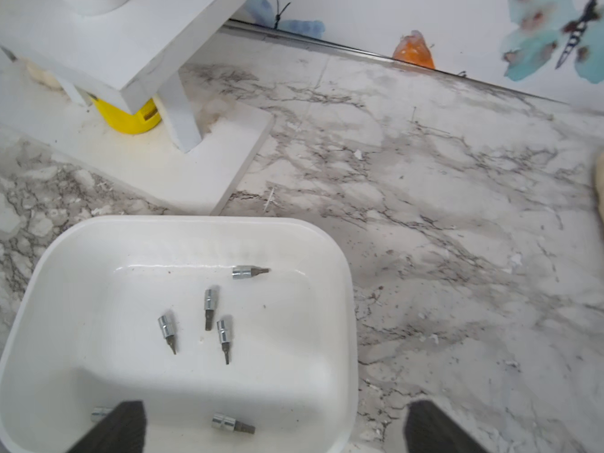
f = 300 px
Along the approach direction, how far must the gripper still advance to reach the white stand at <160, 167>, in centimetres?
26.8 cm.
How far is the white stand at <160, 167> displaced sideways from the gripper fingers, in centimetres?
11.8 cm to the left.
